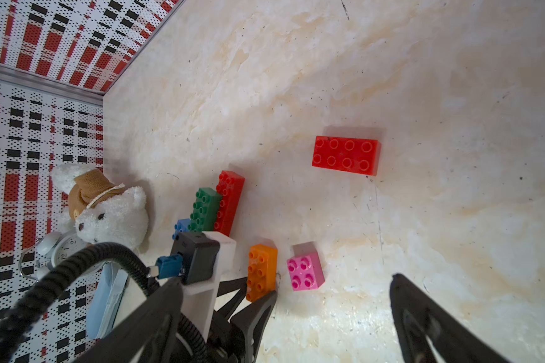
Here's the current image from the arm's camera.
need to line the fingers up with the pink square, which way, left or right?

My answer: right.

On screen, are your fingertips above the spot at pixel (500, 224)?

Nope.

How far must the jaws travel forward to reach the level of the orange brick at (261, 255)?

Looks like 12.8 centimetres.

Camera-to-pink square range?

It's roughly 23.0 centimetres from the lens.

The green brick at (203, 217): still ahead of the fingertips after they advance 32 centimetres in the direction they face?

nope

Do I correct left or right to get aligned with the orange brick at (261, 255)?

Left, judging by the image.

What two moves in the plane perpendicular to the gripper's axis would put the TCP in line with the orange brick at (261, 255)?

Move the gripper 2.6 centimetres to the left and 11.5 centimetres down.

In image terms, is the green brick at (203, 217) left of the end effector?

yep

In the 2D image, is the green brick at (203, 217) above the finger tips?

Yep.

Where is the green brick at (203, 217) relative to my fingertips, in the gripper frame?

In the end effector's frame, the offset from the fingertips to the green brick at (203, 217) is 11.5 centimetres to the left, 10.3 centimetres down and 18.2 centimetres forward.

